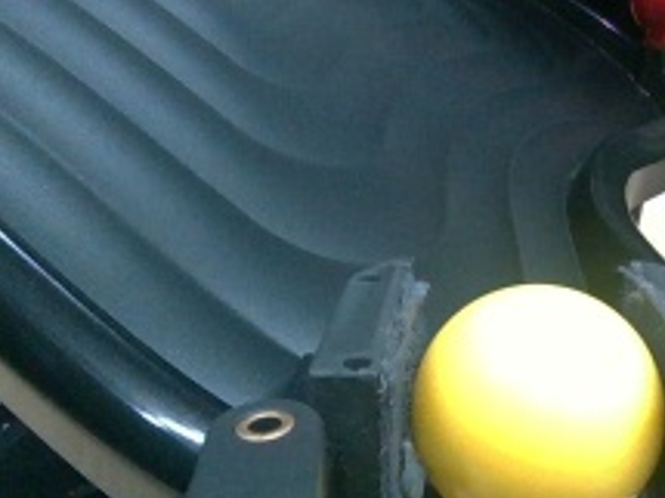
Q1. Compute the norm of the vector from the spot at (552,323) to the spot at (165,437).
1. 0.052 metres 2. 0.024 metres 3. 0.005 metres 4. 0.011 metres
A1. 1. 0.052 metres

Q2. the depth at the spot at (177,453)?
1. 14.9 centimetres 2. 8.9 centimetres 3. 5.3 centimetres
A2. 2. 8.9 centimetres

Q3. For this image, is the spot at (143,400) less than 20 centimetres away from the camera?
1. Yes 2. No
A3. 1. Yes

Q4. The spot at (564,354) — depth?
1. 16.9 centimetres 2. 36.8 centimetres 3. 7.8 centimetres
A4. 3. 7.8 centimetres

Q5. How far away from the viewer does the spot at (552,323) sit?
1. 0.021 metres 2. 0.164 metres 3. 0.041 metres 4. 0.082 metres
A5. 4. 0.082 metres

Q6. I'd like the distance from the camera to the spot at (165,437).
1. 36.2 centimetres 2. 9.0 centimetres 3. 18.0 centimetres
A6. 2. 9.0 centimetres

